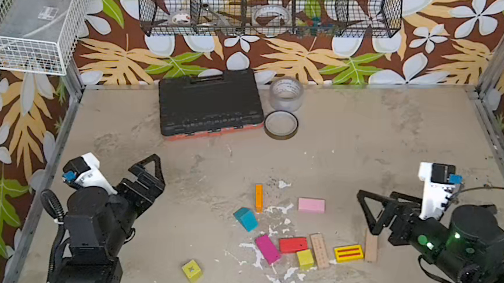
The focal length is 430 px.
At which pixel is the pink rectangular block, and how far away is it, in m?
(306, 205), 0.975 m
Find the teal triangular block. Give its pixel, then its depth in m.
(249, 219), 0.951 m
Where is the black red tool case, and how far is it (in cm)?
(199, 106), 114.4 cm
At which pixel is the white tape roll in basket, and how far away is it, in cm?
(273, 17), 109.8 cm
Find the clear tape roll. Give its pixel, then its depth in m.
(286, 92), 1.214 m
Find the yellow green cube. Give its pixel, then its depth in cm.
(191, 269), 87.0 cm
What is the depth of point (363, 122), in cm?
113.7
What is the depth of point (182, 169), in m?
1.053
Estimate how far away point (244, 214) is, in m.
0.948
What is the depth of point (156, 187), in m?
0.711
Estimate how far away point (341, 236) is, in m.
0.947
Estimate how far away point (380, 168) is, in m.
1.057
